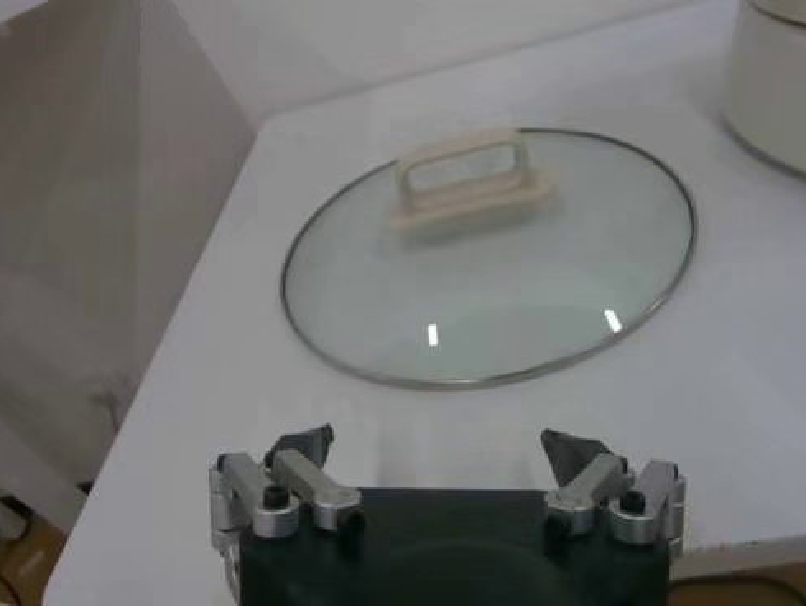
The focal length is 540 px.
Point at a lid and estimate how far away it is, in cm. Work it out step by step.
Pixel: (491, 264)
Opposite edges: (284, 310), (693, 208)
Size in the image = √((693 − 284)² + (310 − 208)²) = 422 px
True size ≈ 27.3 cm
Depth = focal length × true size / size in the image = 540 × 27.3 / 422 = 34.9 cm
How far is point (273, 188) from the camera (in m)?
0.517
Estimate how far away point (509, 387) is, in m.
0.278
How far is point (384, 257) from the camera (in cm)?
38.2
